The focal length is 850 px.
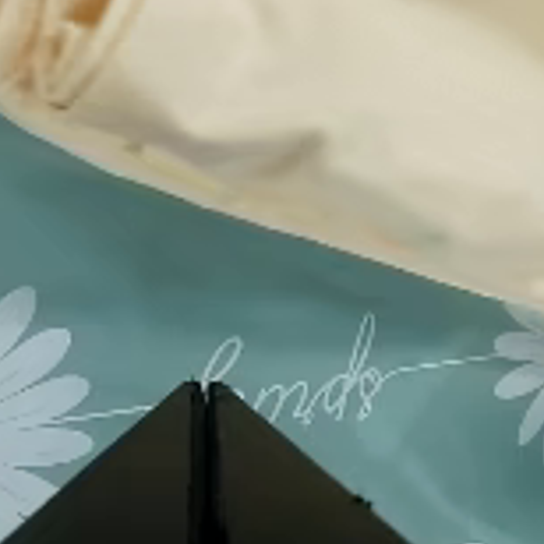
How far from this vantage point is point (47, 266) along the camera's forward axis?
0.291 metres

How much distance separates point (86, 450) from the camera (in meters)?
0.303

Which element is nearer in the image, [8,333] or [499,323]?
[8,333]

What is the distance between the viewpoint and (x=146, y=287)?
1.020 ft

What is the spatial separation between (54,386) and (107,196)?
70 mm

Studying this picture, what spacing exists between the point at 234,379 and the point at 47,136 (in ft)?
0.384

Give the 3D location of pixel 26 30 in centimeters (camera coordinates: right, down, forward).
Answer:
(-8.1, -8.0, 27.8)

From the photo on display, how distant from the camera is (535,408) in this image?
41.8 centimetres

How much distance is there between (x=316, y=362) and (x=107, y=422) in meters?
0.092

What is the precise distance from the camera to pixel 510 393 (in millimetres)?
409

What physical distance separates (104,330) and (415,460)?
16.0 cm

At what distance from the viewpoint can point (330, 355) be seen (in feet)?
1.164

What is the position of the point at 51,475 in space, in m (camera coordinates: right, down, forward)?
(-0.078, 0.072, 0.296)

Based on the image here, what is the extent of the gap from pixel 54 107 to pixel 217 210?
73 millimetres

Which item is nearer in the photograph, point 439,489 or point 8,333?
point 8,333

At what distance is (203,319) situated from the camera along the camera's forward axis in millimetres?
324

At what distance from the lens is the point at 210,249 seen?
0.323 metres

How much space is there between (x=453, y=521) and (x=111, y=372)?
18.6cm

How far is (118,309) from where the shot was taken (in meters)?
0.306

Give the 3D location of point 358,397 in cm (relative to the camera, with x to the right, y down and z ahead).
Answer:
(3.7, 5.3, 36.4)
